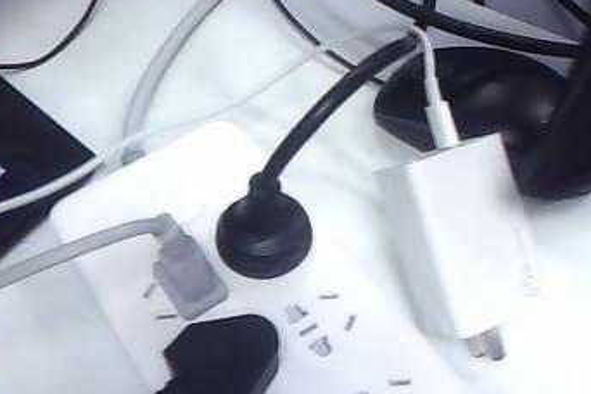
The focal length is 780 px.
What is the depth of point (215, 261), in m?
0.309
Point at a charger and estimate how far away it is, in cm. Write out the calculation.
Pixel: (455, 211)
Endpoints: (435, 152), (499, 356)
Span in the image = sqrt((499 - 435)^2 + (356 - 152)^2) = 214 px
True span ≈ 8.5 cm
Distance = focal length * true span / span in the image = 780 * 8.5 / 214 = 31.0 cm
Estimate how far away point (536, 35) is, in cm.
42.8
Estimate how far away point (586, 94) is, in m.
0.234
